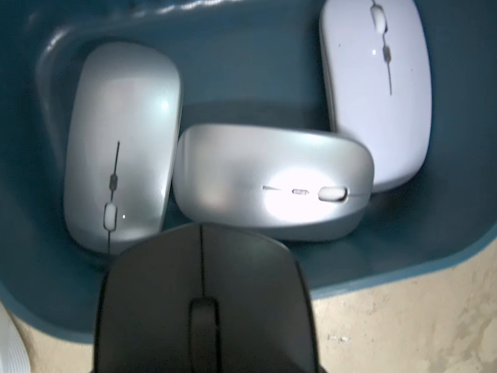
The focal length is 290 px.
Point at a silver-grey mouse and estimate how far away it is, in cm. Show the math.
Location: (282, 182)
Edges: (173, 174), (370, 191)
Size in pixels = √((370 − 173)² + (191 − 174)²) = 198 px
Actual size ≈ 10.8 cm
Distance from the camera = focal length × actual size / size in pixels = 290 × 10.8 / 198 = 15.8 cm
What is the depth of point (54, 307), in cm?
13.2
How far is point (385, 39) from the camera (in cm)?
15.4
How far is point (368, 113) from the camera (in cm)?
15.6
